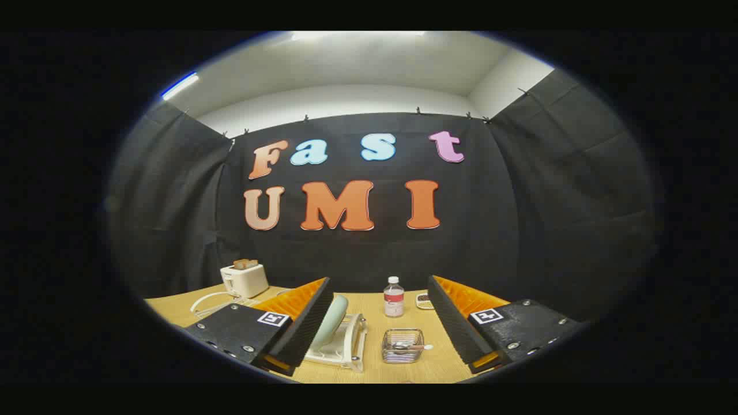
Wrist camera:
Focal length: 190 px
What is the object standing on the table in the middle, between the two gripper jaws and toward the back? It is a small bottle with a white cap.
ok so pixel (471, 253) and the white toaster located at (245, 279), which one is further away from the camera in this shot pixel (471, 253)
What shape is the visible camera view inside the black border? The visible view is roughly oval.
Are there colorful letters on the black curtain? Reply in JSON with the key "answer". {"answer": "yes"}
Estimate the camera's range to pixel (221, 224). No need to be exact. about 0.83 m
